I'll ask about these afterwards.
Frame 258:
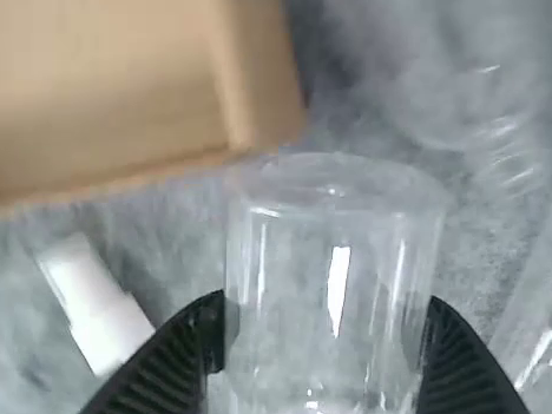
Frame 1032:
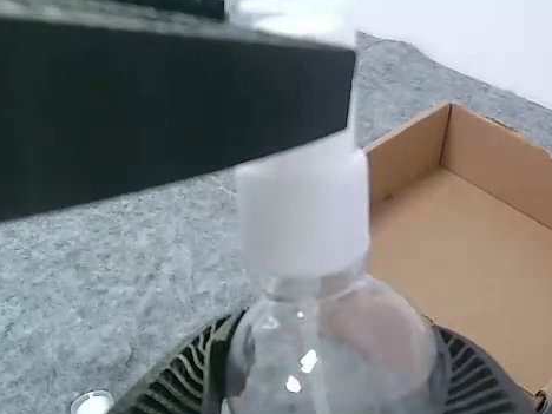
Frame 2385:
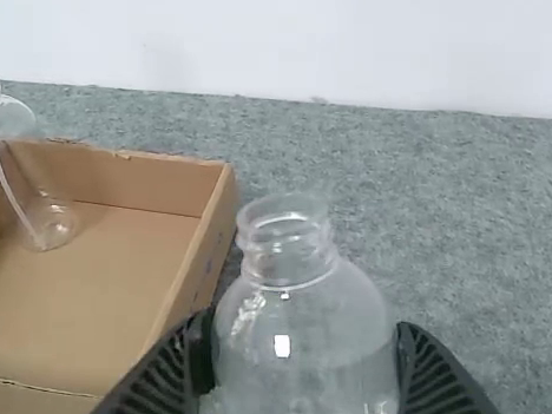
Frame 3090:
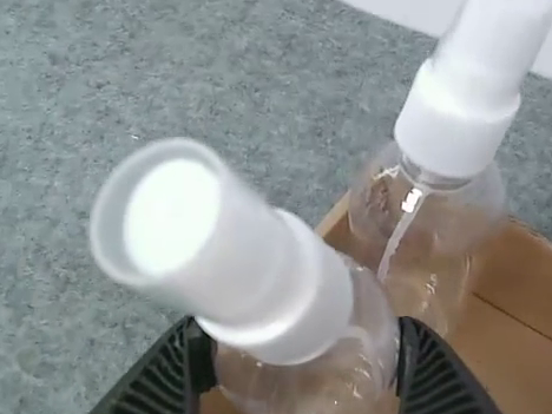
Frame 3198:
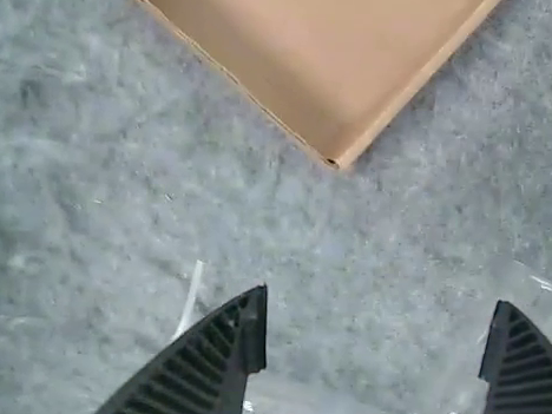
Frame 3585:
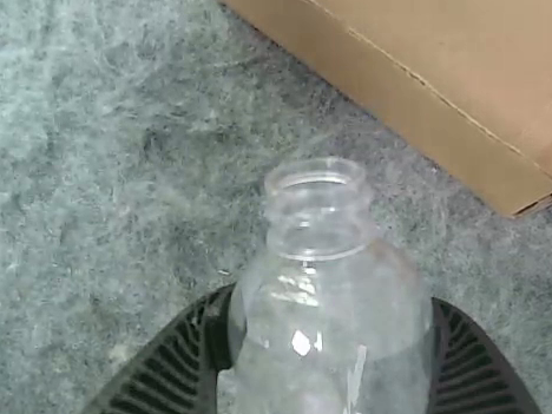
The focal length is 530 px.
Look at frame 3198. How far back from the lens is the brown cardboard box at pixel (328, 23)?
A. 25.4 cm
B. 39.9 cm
A.
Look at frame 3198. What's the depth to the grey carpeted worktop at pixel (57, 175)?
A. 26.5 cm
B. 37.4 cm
A.
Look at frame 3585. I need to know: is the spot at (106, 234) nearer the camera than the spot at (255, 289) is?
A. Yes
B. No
B.
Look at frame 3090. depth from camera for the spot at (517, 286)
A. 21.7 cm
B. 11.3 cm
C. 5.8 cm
A.
